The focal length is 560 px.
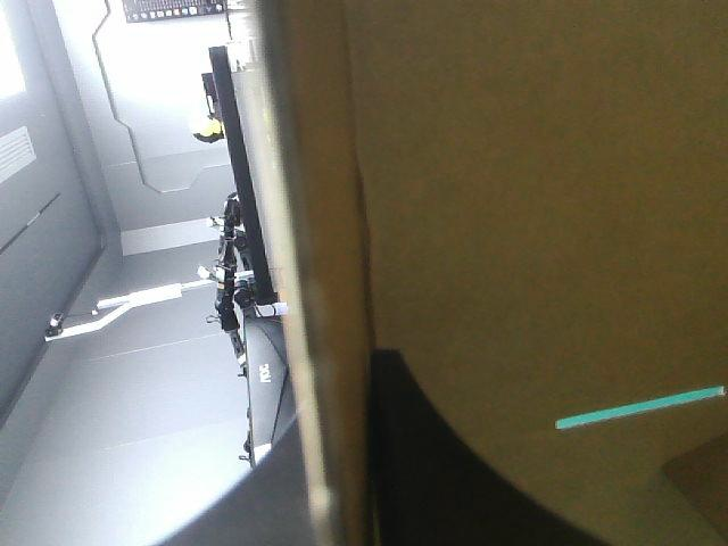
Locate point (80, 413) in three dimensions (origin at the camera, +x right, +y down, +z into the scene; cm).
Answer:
(-144.0, 87.1, 293.3)

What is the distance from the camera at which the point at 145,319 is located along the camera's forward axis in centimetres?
352.8

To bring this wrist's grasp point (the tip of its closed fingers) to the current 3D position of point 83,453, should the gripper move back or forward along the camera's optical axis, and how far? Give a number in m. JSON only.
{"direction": "forward", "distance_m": 2.621}

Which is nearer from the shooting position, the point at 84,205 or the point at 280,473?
the point at 280,473

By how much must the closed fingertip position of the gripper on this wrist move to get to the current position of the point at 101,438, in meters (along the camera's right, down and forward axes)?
(-1.274, 0.926, 2.688)

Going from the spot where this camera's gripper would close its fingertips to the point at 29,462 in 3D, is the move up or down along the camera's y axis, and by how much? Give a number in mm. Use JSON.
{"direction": "down", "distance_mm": 1004}

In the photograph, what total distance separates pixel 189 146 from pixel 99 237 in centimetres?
91.3

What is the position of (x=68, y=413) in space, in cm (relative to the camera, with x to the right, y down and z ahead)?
(-149.9, 87.1, 293.3)

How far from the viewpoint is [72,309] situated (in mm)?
3296

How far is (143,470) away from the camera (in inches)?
104.75

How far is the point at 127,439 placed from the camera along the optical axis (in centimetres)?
280.2

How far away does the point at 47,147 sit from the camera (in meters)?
3.102

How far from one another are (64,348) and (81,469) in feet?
2.630

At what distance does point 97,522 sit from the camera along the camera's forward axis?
8.064 feet

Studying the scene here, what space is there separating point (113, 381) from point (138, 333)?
0.373 m

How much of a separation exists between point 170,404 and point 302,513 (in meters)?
3.183

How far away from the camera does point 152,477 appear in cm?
263.3

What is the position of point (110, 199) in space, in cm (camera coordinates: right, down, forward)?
(-152.2, -27.9, 347.1)

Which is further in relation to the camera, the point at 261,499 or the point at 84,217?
the point at 84,217

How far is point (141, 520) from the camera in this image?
2464 millimetres

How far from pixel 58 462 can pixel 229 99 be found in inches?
85.54

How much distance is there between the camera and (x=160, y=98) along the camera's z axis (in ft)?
10.178

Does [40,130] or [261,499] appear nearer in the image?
[261,499]

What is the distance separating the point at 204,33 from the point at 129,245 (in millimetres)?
1448

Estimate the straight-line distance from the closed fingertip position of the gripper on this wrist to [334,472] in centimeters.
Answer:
4.6
